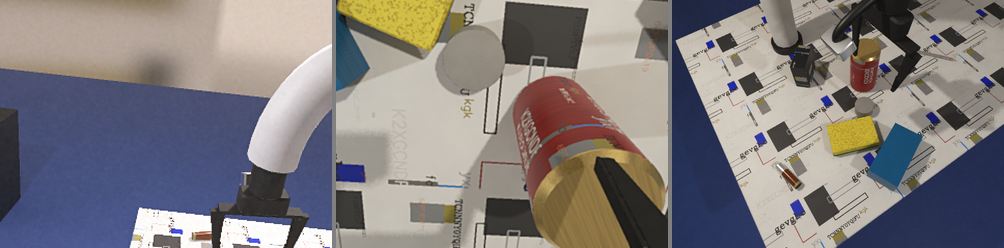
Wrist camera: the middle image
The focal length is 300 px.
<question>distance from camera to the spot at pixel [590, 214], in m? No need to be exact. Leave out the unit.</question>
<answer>0.15</answer>
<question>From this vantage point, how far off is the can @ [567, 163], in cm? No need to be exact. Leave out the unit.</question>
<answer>14</answer>
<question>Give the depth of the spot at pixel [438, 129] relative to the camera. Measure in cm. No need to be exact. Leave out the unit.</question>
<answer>26</answer>
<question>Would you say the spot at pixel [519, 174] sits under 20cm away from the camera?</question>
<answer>no</answer>
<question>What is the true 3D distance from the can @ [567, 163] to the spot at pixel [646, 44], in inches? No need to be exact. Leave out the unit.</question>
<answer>6</answer>
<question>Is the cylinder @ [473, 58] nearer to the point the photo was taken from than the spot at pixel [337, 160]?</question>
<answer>yes</answer>
